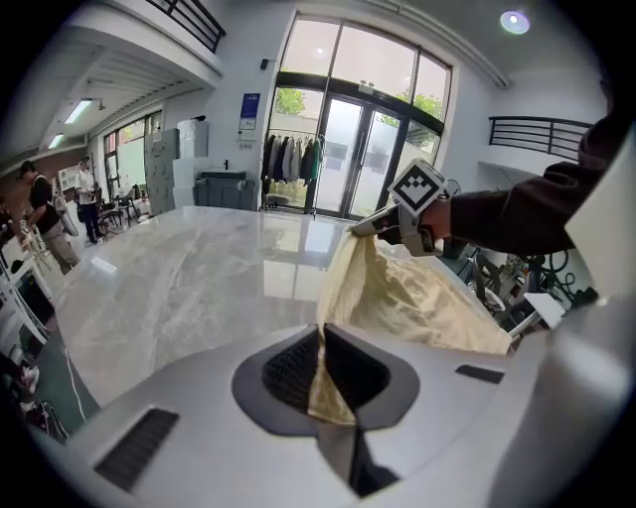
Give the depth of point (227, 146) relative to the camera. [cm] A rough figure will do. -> ~204 cm
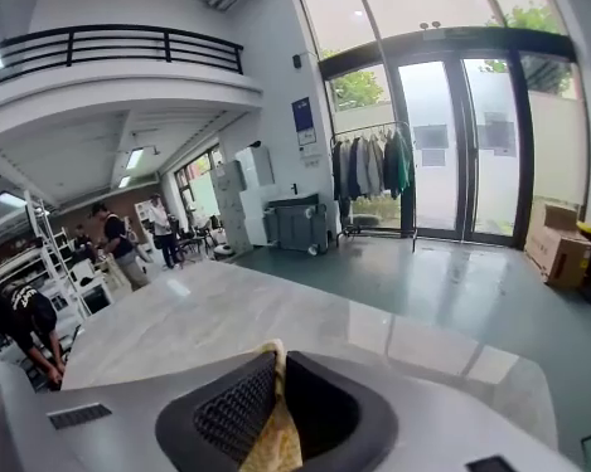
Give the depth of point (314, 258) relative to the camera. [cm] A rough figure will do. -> ~240 cm
